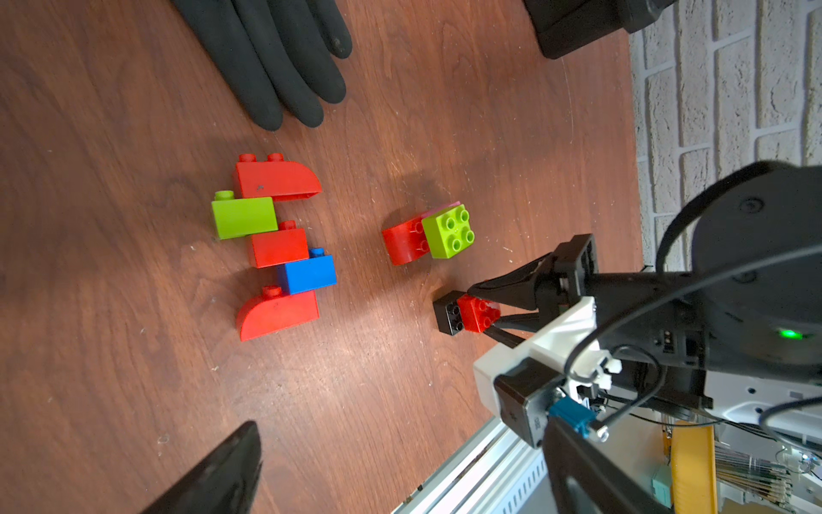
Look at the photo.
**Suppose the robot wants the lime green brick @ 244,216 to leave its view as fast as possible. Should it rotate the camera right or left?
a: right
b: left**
a

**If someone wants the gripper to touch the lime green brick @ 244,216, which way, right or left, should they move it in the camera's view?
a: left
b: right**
a

